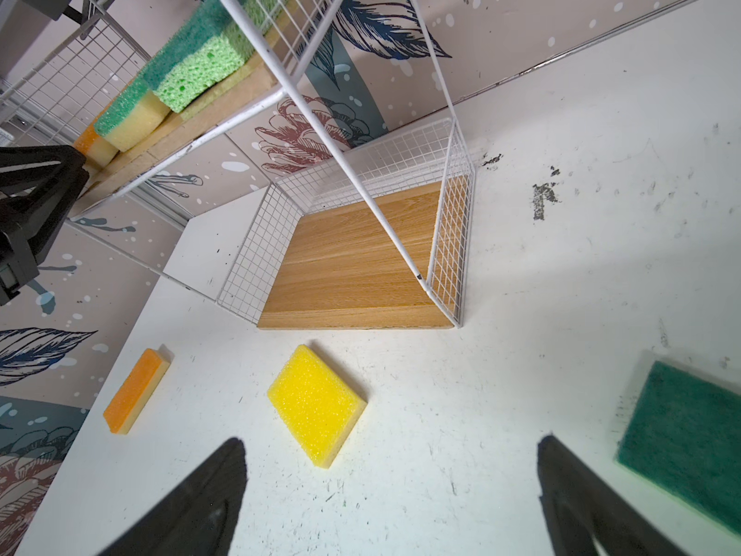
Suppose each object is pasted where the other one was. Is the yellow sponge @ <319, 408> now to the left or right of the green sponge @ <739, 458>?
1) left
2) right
2) right
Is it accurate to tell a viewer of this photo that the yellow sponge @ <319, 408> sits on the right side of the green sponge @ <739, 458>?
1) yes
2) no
2) no
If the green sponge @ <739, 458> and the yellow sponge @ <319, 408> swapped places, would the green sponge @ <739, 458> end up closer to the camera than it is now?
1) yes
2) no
2) no
